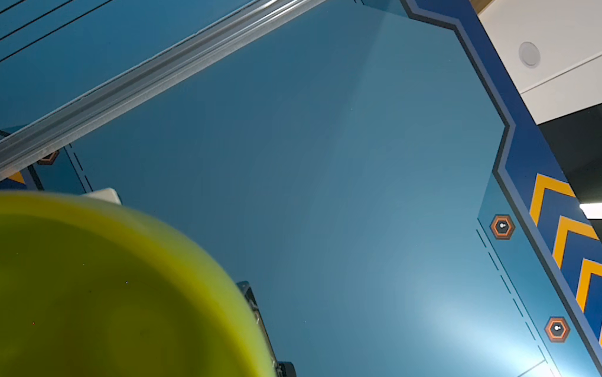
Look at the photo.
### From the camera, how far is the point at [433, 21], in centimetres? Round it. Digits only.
76

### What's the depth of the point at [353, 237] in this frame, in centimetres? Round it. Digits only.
73

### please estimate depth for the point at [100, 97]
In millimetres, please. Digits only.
682

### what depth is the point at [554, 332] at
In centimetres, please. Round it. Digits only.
74

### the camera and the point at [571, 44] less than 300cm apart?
yes

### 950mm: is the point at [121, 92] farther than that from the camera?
no

